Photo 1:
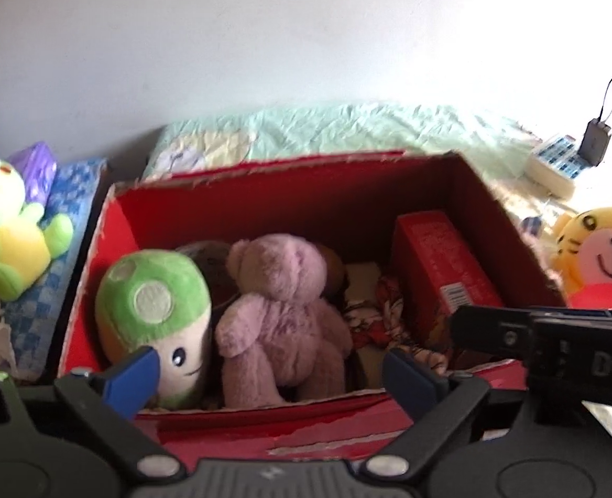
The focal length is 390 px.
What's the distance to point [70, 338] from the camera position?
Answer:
approx. 182 millimeters
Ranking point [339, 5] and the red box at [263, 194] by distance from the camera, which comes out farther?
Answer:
point [339, 5]
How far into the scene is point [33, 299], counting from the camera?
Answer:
approx. 372 millimeters
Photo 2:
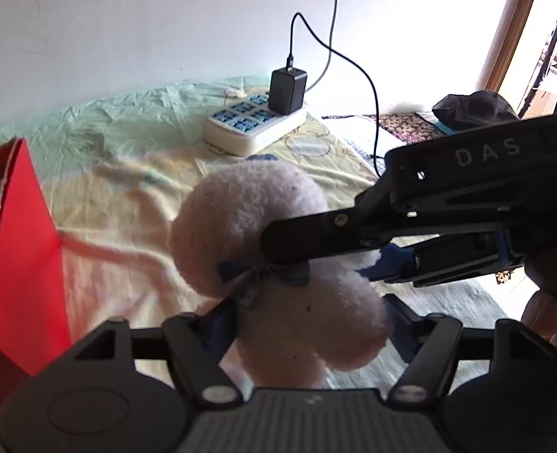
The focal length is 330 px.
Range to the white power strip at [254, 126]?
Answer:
approx. 432 millimeters
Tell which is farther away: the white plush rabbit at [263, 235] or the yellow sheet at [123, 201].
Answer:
the yellow sheet
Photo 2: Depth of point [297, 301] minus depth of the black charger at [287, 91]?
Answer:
approx. -313 millimeters
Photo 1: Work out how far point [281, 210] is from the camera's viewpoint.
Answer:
approx. 318 millimeters
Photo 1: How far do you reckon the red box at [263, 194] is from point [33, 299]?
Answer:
approx. 309 millimeters
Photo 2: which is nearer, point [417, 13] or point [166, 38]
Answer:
point [166, 38]
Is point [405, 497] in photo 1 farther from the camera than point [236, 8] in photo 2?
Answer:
no
